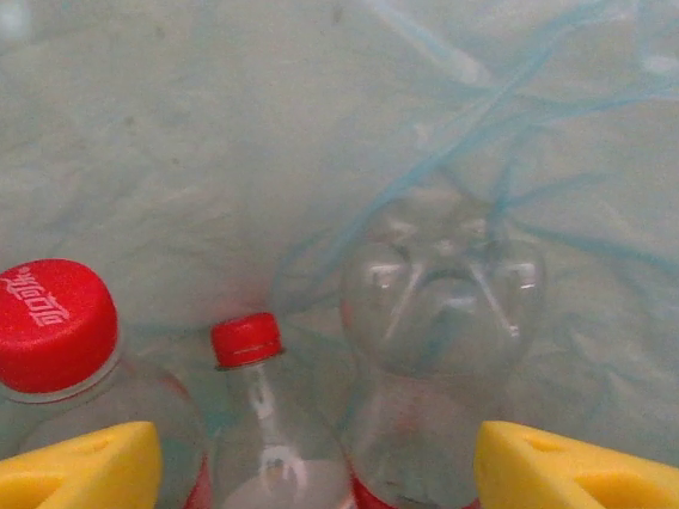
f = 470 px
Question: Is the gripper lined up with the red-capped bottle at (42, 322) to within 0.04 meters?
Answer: No

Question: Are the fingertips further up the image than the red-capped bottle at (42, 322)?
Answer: No

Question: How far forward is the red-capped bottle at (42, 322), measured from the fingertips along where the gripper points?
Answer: 0.7 inches

